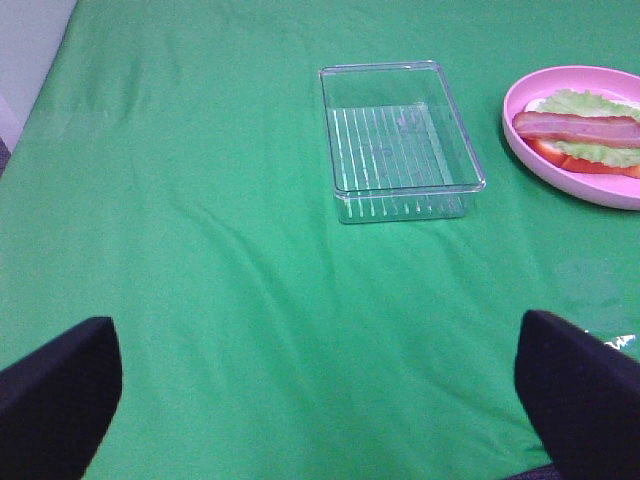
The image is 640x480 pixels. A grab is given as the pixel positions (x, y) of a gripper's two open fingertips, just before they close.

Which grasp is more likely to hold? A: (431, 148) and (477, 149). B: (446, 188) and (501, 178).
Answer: A

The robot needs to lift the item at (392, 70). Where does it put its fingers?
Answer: [[427, 139], [474, 139]]

